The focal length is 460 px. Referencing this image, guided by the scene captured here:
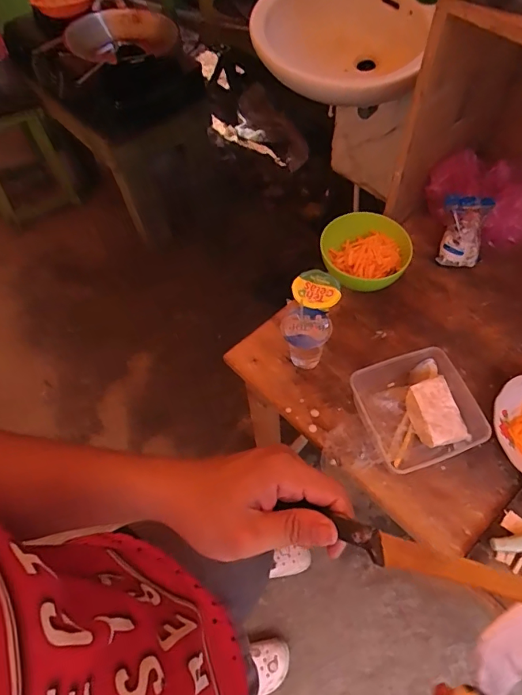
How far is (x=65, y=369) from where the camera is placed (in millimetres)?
1674

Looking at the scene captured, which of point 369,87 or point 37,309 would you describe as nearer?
point 369,87

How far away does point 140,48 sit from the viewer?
122.9 centimetres

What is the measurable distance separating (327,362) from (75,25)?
119.7 centimetres

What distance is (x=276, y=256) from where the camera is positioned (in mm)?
1928

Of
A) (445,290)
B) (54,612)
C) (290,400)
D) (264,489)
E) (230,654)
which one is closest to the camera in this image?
(54,612)

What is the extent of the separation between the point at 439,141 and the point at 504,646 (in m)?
0.718

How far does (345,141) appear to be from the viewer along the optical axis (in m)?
1.419

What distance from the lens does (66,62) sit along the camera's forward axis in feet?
4.274

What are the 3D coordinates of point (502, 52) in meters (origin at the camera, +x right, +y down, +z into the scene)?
(0.370, -0.452, 0.661)

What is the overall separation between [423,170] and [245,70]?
58.66 inches

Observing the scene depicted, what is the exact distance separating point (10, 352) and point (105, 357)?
34.1cm

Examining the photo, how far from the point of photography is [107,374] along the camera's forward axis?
165.9 cm

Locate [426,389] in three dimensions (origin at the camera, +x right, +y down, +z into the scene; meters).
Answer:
(0.237, 0.060, 0.637)

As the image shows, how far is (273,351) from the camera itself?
2.502 ft

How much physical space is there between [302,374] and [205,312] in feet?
3.156

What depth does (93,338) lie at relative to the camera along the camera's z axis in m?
1.679

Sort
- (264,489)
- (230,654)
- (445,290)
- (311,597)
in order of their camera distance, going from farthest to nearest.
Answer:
(311,597) → (445,290) → (230,654) → (264,489)

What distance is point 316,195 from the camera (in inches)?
72.93

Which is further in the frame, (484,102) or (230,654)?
(484,102)

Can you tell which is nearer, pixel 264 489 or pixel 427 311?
pixel 264 489

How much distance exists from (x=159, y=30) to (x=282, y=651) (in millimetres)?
1578

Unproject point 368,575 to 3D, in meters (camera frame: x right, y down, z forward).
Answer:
(0.298, 0.622, 1.249)
